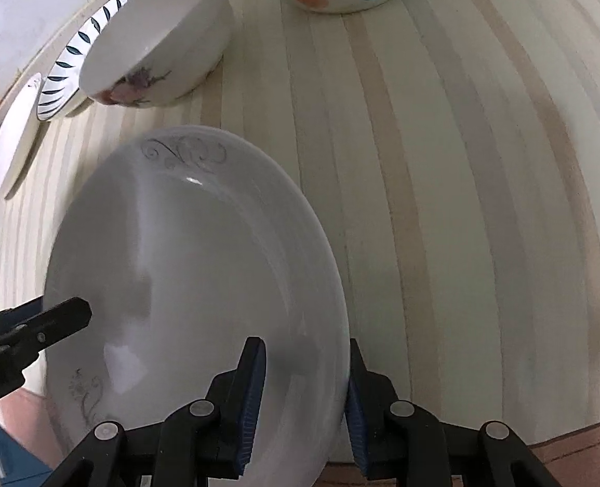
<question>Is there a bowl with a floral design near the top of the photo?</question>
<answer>Yes, near the top left.</answer>
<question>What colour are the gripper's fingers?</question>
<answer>The gripper's fingers are black.</answer>
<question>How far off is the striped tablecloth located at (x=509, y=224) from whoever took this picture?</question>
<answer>11.6 centimetres</answer>
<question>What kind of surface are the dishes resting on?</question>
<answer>A pale surface with beige and greyish stripes.</answer>
